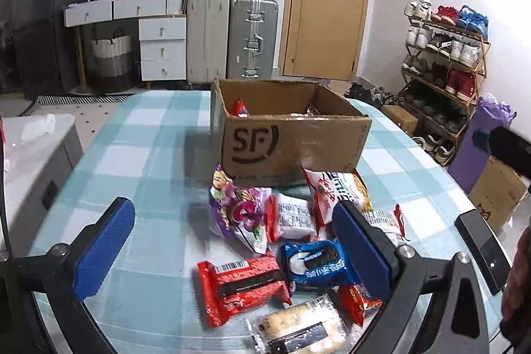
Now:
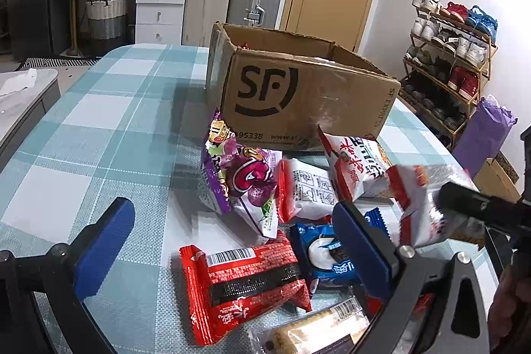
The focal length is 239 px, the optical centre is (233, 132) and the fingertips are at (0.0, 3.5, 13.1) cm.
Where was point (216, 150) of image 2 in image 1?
[218, 193]
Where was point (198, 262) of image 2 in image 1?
[210, 272]
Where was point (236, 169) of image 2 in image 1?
[233, 207]
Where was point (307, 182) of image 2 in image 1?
[289, 211]
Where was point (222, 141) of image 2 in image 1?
[223, 187]
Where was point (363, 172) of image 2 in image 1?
[334, 201]
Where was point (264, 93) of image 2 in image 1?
[253, 146]
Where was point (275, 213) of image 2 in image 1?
[264, 235]
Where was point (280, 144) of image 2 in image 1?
[271, 181]
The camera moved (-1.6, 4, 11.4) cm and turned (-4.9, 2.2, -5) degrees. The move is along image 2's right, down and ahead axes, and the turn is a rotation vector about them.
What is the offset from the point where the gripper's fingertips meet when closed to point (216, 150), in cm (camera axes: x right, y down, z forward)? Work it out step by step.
Match in image 1: (218, 193)
Lens distortion: too large to triangulate
Depth ≈ 18.2 cm
Right of the camera = (x - centre x) * depth / focal length = (216 - 233) * 18.2 / 239 = -1.3 cm
Down from the camera = (y - centre y) * depth / focal length = (150 - 132) * 18.2 / 239 = 1.4 cm
From the fingertips = (right, down, depth) - fingertips = (-1.3, 1.4, 18.2) - (0.0, 3.5, 13.1) = (-1.3, -2.1, 5.1) cm
If I closed now, would that point be between the fingertips? no
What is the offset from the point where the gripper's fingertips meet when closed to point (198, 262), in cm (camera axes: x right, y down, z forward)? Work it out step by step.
Match in image 1: (210, 272)
Lens distortion: too large to triangulate
Depth ≈ 14.3 cm
Right of the camera ≈ -2.4 cm
Down from the camera ≈ 8.8 cm
From the fingertips = (right, down, depth) - fingertips = (-2.4, 8.8, 14.3) - (0.0, 3.5, 13.1) = (-2.4, 5.3, 1.2) cm
If I closed now, would that point be between the fingertips? no
